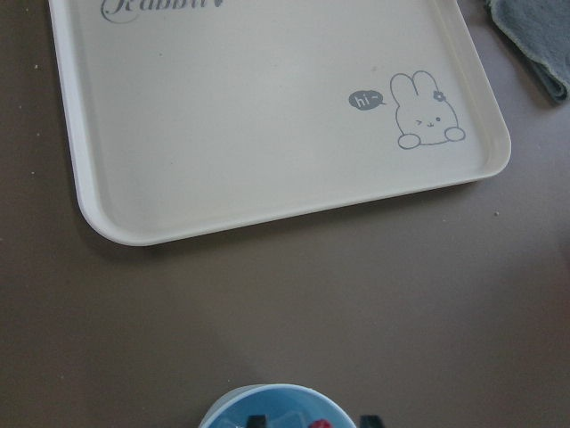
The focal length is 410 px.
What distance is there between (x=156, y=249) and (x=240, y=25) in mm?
174

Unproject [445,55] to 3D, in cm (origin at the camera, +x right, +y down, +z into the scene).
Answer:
(13.2, -13.2, 34.0)

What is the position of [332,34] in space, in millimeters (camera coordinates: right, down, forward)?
(36, -141, 320)

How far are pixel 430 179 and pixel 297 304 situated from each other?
13.5cm

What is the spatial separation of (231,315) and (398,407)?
0.12 m

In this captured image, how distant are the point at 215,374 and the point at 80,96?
0.19m

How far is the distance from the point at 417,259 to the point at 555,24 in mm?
266

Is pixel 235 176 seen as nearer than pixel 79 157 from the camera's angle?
No

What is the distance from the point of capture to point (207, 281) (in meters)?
0.25

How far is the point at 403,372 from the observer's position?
0.865ft

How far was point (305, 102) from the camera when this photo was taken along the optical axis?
29.9 cm

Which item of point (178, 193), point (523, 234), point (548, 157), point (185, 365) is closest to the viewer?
point (185, 365)

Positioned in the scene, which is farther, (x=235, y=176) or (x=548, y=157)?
(x=548, y=157)

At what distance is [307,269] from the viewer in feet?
0.88

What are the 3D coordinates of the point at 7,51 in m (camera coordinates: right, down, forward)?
(-0.176, -0.104, 0.260)

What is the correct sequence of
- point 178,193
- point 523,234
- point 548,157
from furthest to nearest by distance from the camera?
point 548,157, point 523,234, point 178,193

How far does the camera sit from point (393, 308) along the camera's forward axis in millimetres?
273

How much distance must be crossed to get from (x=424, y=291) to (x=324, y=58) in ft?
0.60

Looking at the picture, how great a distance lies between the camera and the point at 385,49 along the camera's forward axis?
32.8cm

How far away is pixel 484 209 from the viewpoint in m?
0.31

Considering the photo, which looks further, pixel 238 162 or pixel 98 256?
pixel 238 162

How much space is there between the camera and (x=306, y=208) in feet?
0.89

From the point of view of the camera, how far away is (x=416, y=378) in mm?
265
